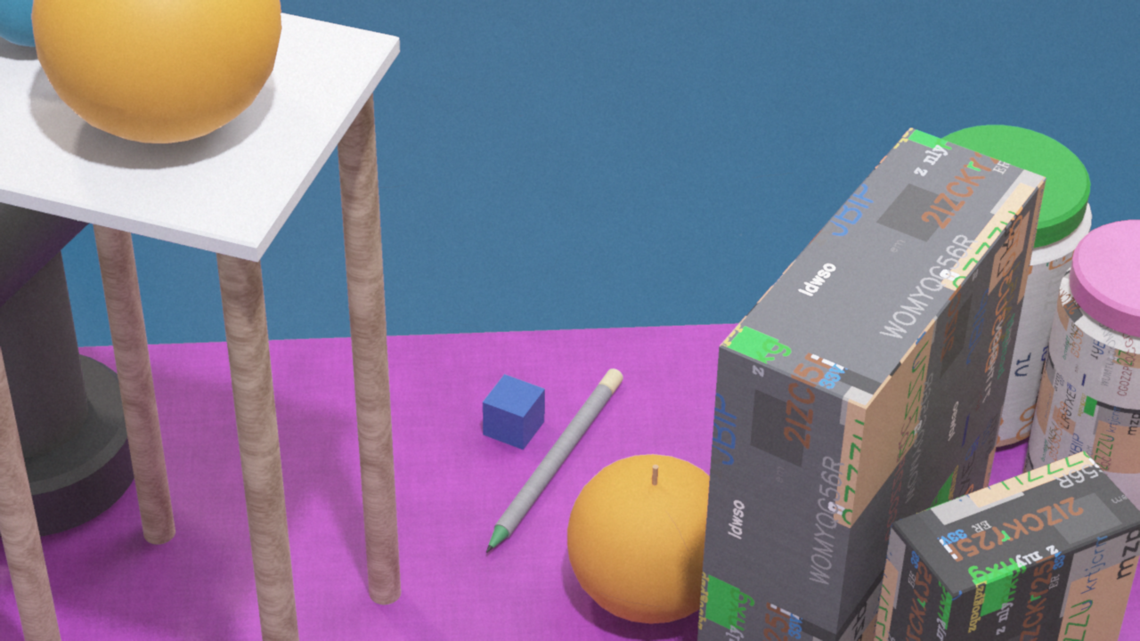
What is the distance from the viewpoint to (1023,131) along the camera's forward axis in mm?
1064

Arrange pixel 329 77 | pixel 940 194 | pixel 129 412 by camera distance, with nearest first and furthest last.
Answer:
pixel 329 77 < pixel 940 194 < pixel 129 412

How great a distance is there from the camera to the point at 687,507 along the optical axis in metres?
0.987

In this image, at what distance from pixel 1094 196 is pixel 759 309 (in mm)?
1511

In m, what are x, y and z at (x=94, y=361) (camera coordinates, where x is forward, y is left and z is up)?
(1.095, 0.224, -0.019)

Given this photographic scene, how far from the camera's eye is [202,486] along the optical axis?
1.083 meters

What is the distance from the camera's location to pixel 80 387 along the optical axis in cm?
105.3

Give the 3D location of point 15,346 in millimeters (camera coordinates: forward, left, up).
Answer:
(1004, 239, -11)

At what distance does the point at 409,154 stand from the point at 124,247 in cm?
139.6

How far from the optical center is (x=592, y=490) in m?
1.003

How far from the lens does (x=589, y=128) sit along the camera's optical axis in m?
2.365

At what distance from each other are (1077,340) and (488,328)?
117.8cm

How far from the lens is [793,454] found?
33.47 inches

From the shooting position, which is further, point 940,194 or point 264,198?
point 940,194

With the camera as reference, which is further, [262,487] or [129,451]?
[129,451]

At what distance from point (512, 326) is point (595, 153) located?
0.271 meters

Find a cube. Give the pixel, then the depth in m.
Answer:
(513, 411), 1.091 m

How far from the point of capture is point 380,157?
232.6 cm
